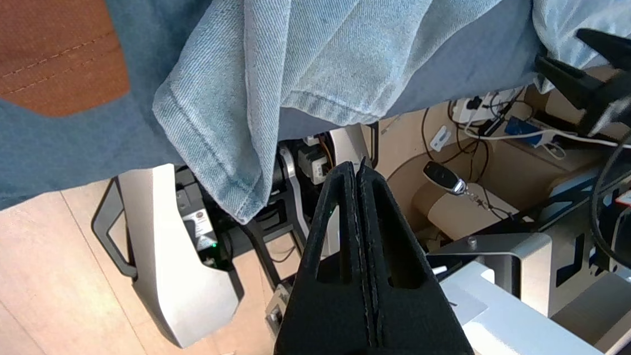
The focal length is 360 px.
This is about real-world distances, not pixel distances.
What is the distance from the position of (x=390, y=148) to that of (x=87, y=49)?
1121 millimetres

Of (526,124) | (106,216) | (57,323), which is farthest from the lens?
(526,124)

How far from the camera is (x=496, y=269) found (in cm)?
38.3

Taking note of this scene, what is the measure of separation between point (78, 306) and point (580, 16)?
4.002 feet

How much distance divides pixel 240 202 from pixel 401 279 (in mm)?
145

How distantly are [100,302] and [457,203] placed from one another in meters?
1.18

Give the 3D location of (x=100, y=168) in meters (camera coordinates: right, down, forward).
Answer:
(-0.143, -0.006, 0.243)

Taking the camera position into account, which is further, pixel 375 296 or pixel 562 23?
pixel 562 23

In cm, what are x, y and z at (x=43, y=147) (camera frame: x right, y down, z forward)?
(-16.3, -1.8, 21.9)

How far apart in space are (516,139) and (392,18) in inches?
56.32

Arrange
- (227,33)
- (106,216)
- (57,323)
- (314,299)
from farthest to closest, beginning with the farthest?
(57,323)
(106,216)
(227,33)
(314,299)

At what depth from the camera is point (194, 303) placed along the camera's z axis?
788 mm

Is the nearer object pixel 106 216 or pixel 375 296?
pixel 375 296

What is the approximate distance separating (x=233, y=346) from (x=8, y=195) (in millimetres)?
1288

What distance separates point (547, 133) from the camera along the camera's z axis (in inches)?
53.66

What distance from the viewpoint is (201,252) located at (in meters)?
0.78

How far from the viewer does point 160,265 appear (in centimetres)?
70.9

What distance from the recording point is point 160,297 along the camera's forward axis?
74.5cm

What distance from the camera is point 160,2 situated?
198 millimetres

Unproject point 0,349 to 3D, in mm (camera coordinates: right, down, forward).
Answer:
(-787, 430, 903)

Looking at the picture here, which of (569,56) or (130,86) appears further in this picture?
(569,56)

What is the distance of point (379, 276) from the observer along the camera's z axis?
0.08m

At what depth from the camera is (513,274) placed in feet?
1.25
